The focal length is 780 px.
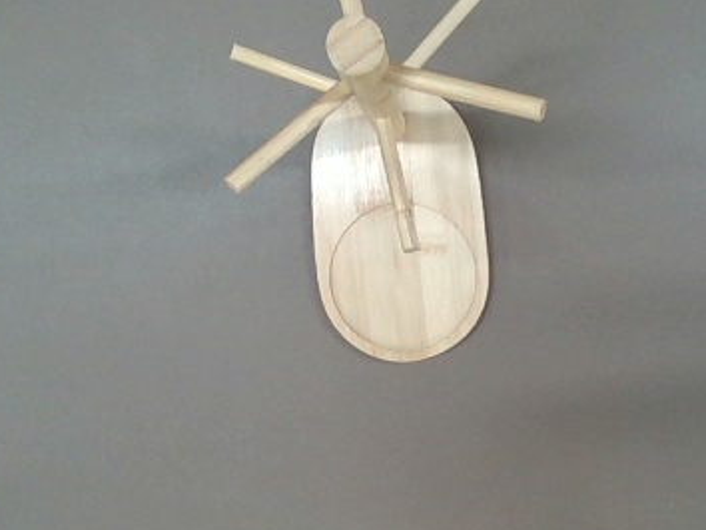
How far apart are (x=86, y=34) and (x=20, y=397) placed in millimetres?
301

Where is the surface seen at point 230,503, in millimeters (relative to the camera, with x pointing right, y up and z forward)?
(-105, -205, 657)

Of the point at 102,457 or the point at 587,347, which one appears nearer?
the point at 587,347

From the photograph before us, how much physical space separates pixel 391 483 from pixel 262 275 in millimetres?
205

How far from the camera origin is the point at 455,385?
0.633 metres

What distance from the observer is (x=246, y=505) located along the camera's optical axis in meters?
0.656

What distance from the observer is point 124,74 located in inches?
25.43

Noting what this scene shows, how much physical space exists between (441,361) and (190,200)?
0.242 meters

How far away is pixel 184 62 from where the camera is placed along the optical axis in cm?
64.1

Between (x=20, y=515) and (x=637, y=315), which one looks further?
(x=20, y=515)

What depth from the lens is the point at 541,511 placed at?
63.2cm

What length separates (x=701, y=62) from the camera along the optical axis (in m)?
0.603

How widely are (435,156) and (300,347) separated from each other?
191 mm

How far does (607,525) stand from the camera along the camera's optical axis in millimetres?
627

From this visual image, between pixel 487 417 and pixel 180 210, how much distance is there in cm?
30.3

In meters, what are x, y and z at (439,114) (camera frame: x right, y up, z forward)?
(0.069, 0.116, 0.613)

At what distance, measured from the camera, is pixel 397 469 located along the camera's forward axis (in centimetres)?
64.2

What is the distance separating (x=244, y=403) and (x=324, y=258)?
0.141 meters

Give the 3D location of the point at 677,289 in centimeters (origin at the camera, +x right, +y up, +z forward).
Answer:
(26.5, -2.0, 61.2)

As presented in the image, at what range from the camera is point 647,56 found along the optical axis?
60.7cm
